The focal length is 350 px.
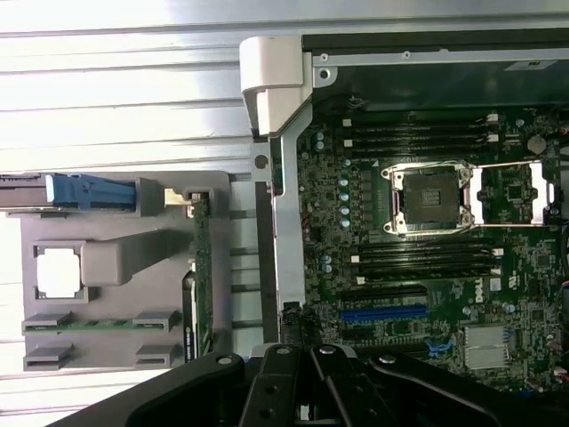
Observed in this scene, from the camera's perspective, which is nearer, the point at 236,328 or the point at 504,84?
the point at 504,84

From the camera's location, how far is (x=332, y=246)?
36.0 cm

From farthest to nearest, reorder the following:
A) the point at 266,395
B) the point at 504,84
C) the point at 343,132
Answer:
the point at 343,132 → the point at 504,84 → the point at 266,395

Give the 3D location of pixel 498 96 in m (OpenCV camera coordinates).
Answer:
(0.197, -0.111, 0.318)

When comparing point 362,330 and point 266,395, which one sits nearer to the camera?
point 266,395

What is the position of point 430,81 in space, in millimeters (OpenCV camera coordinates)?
(108, -100, 256)

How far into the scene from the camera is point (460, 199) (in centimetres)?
35.9

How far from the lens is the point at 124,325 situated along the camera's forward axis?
35.2cm

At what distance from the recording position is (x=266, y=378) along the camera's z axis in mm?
91

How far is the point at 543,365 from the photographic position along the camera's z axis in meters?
0.373

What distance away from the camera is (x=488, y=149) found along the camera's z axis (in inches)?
14.23

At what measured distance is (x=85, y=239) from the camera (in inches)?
14.37

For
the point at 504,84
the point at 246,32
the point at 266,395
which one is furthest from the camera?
the point at 246,32

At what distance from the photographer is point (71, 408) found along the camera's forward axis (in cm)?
37.9

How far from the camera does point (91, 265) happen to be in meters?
0.229

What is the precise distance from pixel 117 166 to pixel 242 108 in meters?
0.147

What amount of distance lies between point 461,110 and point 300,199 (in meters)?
0.188

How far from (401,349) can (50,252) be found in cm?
37.5

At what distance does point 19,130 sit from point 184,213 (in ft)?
0.653

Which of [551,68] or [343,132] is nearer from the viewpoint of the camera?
[551,68]

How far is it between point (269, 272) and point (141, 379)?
0.185m

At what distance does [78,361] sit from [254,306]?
0.643 ft

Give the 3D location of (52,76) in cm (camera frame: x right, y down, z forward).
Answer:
(-24.5, -14.9, 36.8)
